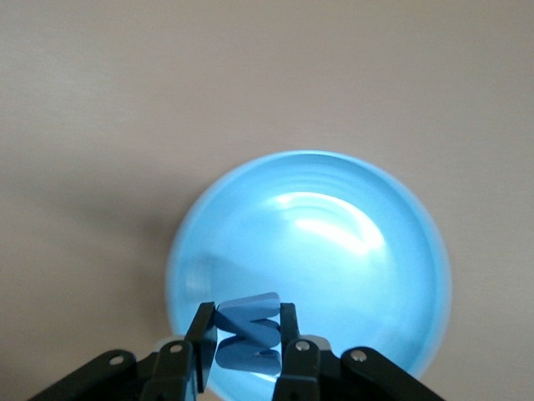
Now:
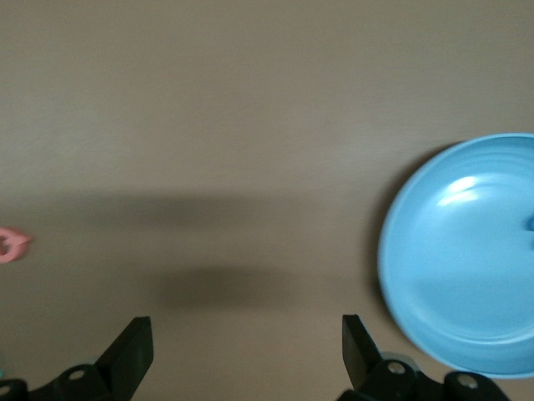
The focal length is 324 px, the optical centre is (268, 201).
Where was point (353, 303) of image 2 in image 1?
[143, 288]
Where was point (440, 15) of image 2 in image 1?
[337, 24]
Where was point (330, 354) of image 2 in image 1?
[99, 337]
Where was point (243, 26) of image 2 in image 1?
out of view
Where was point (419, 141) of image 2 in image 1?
[272, 139]
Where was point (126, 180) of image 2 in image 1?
out of view
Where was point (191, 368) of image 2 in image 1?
out of view
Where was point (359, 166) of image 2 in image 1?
[202, 142]
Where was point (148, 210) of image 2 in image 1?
out of view
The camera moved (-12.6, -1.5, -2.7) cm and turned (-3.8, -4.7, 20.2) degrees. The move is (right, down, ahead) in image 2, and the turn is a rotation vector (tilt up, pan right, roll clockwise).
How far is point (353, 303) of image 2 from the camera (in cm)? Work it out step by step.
Same point in image 1: (143, 288)
Lens distortion: small
Without the rotation = (143, 288) rotated by (3.8, 4.7, -20.2) degrees = (206, 295)
Parallax in x = 206 - 353 = -147 px
Pixels from centre = 206 - 268 = -62 px
Depth = (focal length * move right - pixels from centre * move ahead) / parallax = (324 * (-12.6) - (-62) * (-2.7)) / (-147) = (-4082.4 - 167.4) / (-147) = -4249.8 / (-147) = 28.9 cm
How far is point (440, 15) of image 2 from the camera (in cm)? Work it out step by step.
Same point in image 1: (337, 24)
Lens distortion: small
Without the rotation = (337, 24) rotated by (3.8, 4.7, -20.2) degrees = (295, -26)
Parallax in x = 295 - 440 = -145 px
Pixels from centre = 295 - 268 = 27 px
Depth = (focal length * move right - pixels from centre * move ahead) / parallax = (324 * (-12.6) - 27 * (-2.7)) / (-145) = (-4082.4 - (-72.9)) / (-145) = -4009.5 / (-145) = 27.7 cm
